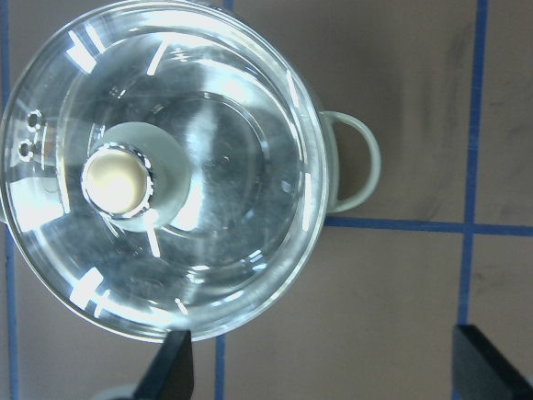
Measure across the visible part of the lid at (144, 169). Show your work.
True size ≈ 24.2 cm
Edges: (0, 176), (325, 162)
Size in pixels = √((325 − 0)² + (176 − 162)²) = 325 px
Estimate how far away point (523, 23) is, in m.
0.39
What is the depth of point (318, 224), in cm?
29.3
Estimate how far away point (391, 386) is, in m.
0.43
